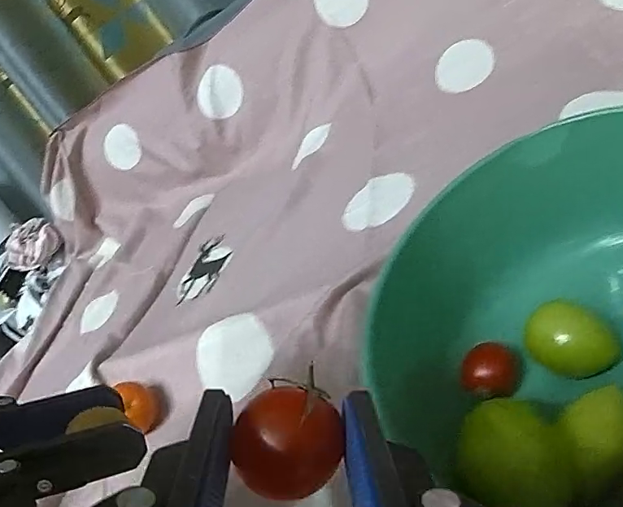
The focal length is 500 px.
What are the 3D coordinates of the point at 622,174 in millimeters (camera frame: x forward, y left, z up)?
(218, -159, 42)

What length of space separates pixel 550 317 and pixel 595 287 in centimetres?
4.7

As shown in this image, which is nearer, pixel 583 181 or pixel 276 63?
pixel 583 181

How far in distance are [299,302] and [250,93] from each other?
0.38 meters

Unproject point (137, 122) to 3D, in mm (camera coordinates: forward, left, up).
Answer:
(685, 254, 195)

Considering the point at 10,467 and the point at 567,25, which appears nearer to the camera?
the point at 10,467

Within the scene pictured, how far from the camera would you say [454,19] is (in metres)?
0.49

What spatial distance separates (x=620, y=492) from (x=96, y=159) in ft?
2.54

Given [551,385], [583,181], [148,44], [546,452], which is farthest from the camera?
[148,44]

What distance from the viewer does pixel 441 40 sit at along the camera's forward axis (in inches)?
19.87

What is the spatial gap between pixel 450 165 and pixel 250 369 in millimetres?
228

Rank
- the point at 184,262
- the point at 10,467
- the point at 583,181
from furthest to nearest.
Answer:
the point at 184,262 > the point at 583,181 > the point at 10,467

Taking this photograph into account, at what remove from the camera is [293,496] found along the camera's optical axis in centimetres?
11.4

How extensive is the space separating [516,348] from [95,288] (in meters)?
0.57

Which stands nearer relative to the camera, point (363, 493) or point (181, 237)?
point (363, 493)

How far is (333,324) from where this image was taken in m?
0.30

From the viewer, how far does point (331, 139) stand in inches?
21.50

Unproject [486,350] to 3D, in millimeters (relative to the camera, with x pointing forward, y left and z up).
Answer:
(224, -83, -45)

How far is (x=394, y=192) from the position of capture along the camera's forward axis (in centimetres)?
41.6

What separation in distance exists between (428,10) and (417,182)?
0.792 ft

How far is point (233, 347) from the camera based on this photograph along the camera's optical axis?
13.76 inches

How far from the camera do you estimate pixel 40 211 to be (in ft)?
4.20

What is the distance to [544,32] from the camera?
43.1cm
